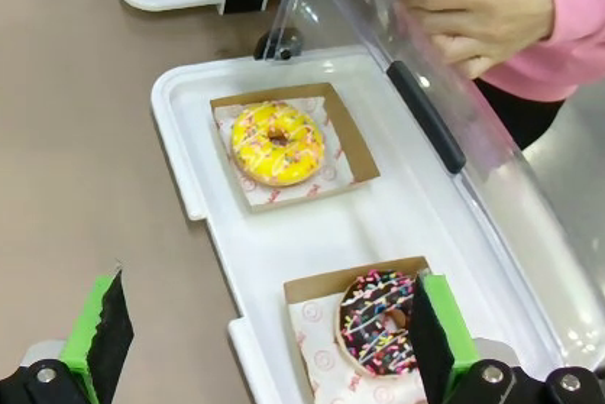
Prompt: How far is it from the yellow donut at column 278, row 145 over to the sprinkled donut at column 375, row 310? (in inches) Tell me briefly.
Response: I'd say 7.3 in.

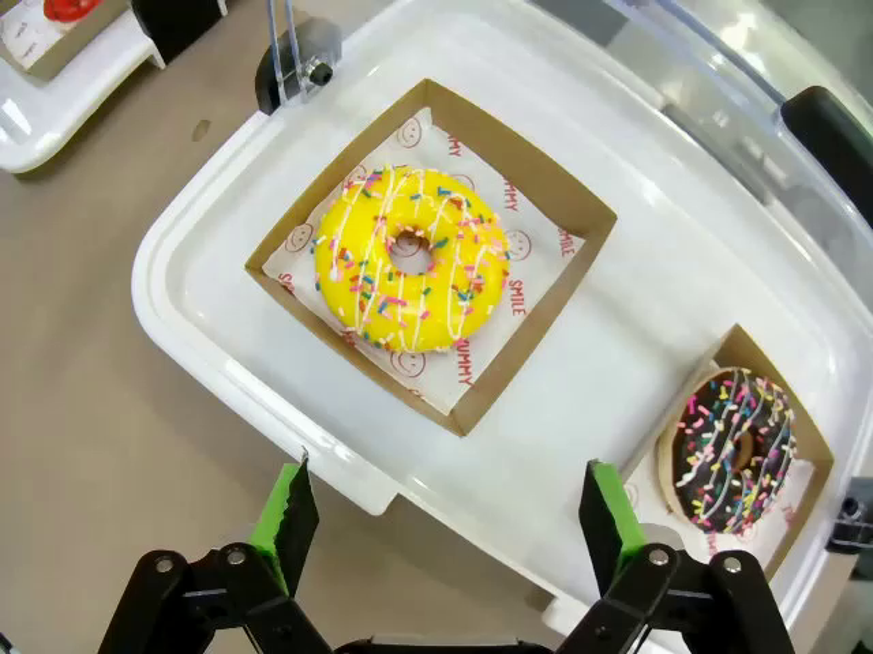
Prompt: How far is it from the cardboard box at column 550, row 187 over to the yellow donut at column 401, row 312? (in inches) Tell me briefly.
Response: I'd say 4.2 in.

